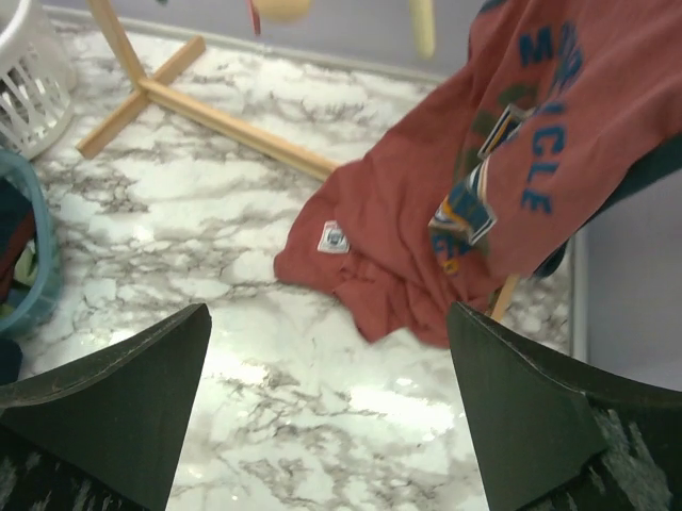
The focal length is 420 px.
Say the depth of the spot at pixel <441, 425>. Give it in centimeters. Estimated at 45.3 centimeters.
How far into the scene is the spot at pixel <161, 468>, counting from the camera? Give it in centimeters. 11.0 centimeters or so.
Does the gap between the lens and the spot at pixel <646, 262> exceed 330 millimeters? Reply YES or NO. YES
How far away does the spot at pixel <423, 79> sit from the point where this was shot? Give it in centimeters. Somewhere near 67.5 centimeters.
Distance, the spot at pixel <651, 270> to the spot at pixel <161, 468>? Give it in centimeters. About 50.9 centimeters, straight-line.
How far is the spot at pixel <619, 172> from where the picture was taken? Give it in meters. Roughly 0.227 meters from the viewpoint.
